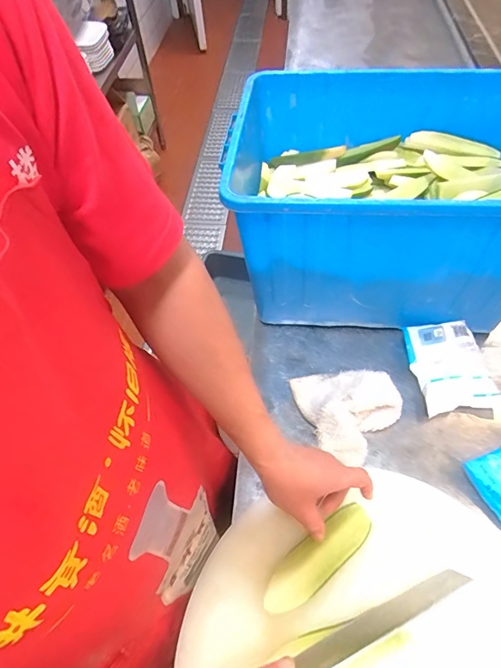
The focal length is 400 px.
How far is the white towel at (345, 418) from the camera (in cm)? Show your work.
Edges: (294, 401), (402, 401)
Real span ≈ 16.4 cm
Span in pixels = 402 − 294 = 108 px
Distance = focal length × real span ÷ span in pixels = 400 × 16.4 ÷ 108 = 60.7 cm
